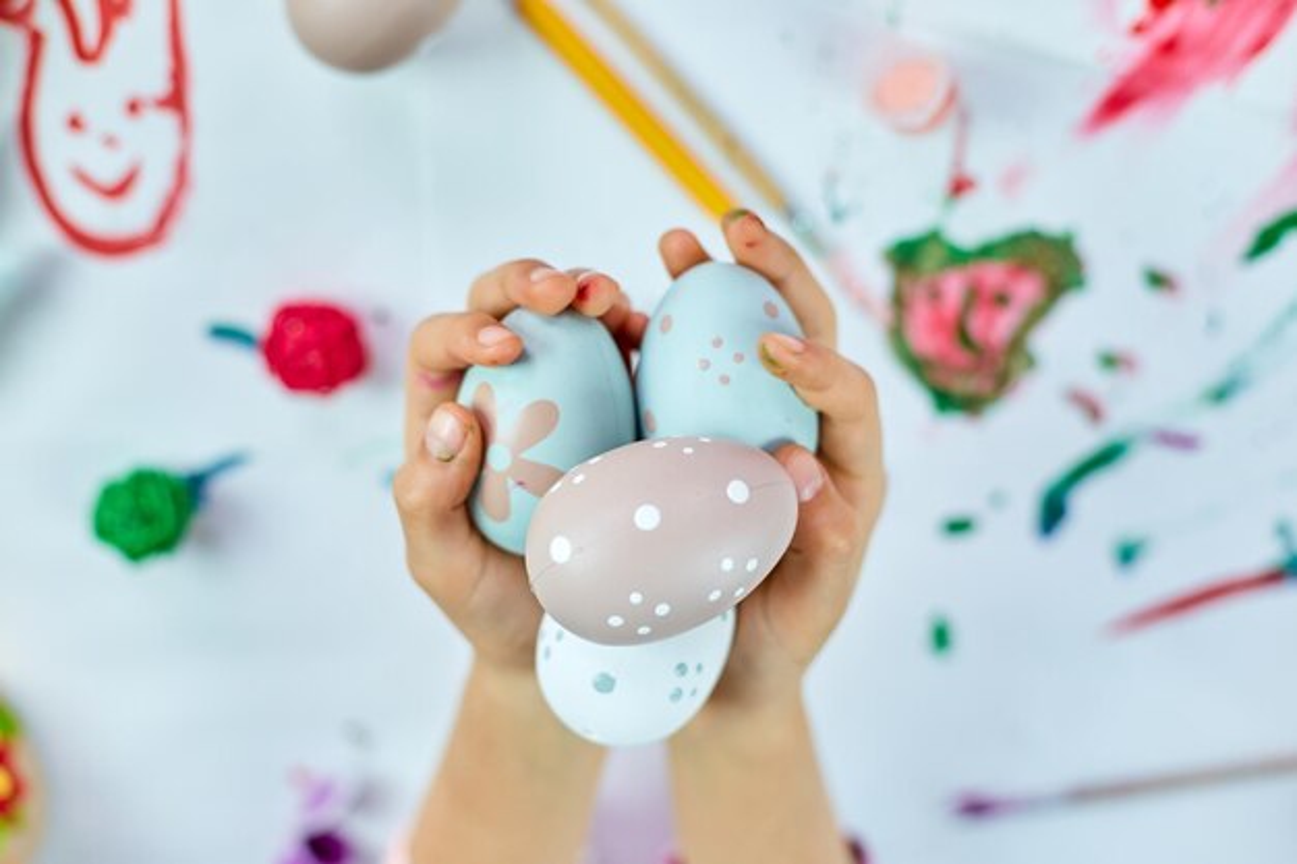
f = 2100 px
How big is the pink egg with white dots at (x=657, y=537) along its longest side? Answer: about 2 inches
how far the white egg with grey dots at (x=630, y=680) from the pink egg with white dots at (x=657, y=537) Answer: about 2 inches
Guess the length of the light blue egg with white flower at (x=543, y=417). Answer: about 2 inches
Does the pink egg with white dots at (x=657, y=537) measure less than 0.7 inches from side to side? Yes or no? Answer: no
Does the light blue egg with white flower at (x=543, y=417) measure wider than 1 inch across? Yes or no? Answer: yes
